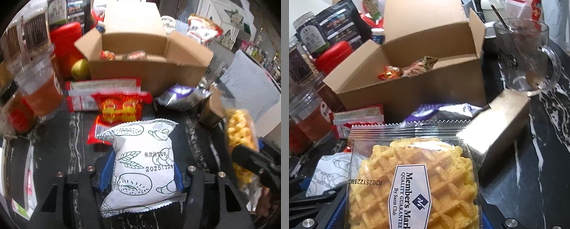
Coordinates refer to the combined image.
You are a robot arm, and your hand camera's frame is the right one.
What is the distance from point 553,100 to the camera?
0.742ft

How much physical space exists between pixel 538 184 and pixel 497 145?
65 mm

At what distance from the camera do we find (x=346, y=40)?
432mm

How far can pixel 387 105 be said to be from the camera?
10.36 inches

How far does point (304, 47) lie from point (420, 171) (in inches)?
16.34

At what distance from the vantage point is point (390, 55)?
1.490ft

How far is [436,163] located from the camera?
9.4cm

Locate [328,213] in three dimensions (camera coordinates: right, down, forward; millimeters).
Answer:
(-54, 52, 70)

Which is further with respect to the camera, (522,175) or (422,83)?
(422,83)

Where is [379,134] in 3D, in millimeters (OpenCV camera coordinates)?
(-38, 15, 126)

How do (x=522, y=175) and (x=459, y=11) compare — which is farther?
(x=459, y=11)

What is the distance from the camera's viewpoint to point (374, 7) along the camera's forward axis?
2.127 feet

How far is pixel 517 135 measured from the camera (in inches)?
7.82

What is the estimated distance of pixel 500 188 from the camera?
15.9 cm

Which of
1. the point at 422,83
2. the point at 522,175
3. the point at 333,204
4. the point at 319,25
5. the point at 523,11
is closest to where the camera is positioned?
the point at 333,204

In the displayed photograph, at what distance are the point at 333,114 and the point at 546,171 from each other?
1.161ft

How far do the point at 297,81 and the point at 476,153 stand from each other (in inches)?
15.49
